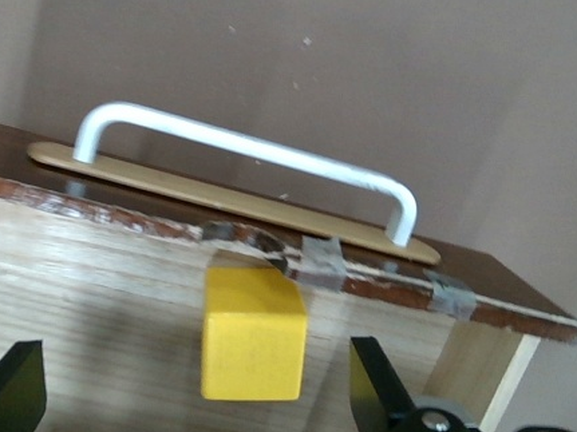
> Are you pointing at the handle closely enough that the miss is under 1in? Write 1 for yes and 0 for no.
0
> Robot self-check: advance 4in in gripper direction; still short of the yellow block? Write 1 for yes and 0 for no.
0
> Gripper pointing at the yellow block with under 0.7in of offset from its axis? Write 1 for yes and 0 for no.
0
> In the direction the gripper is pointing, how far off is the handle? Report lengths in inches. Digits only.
2.9
